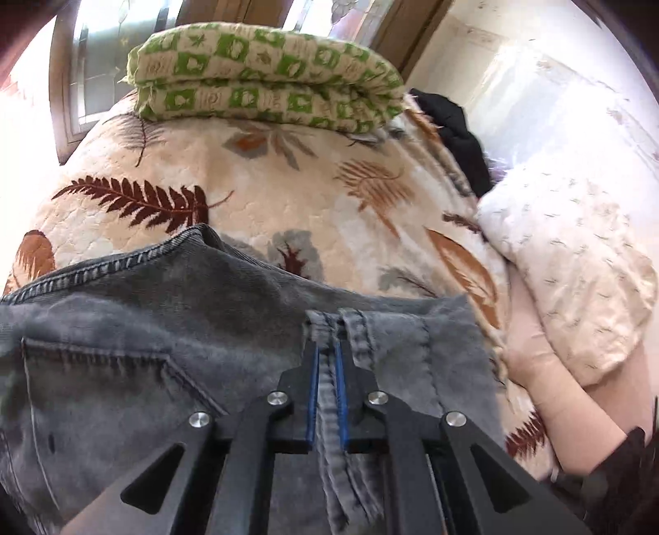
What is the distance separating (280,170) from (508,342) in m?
0.391

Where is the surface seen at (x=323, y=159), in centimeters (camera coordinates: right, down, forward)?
(-0.2, -17.2, 32.3)

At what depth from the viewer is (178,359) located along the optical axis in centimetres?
11.3

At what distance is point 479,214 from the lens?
0.389m

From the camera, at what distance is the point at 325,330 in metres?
0.158

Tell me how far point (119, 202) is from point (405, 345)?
0.279 m

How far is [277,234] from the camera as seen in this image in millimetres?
223

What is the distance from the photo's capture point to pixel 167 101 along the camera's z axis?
22.7 centimetres

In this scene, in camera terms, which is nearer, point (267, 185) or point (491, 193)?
point (267, 185)

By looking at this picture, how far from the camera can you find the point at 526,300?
1.026 feet

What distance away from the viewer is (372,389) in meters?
0.086

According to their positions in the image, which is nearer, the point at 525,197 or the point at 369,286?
the point at 369,286

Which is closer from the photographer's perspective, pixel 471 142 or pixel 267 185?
pixel 267 185

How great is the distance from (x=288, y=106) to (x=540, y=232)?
434 millimetres

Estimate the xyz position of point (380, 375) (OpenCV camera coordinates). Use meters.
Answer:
(0.036, 0.060, 0.154)

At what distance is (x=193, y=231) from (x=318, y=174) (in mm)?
200

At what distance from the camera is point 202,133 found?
0.257 m

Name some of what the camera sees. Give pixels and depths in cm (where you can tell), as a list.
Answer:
- leaf-print bedspread [288, 185]: 26.3 cm
- white pillow [568, 264]
- black garment [457, 132]: 43.7 cm
- folded green-and-cream blanket [263, 74]: 25.6 cm
